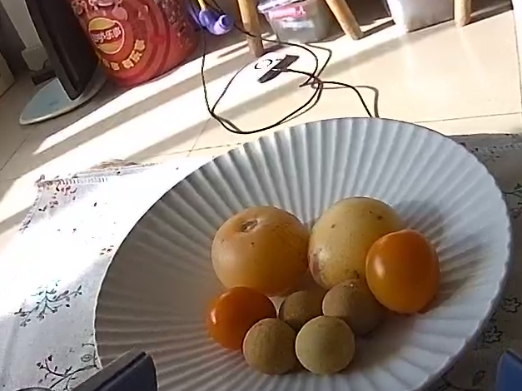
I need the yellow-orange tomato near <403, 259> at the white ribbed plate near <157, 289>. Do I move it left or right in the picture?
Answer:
left
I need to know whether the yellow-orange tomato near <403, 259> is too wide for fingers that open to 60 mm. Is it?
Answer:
No.
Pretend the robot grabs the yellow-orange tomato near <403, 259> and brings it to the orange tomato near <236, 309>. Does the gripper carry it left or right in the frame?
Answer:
left
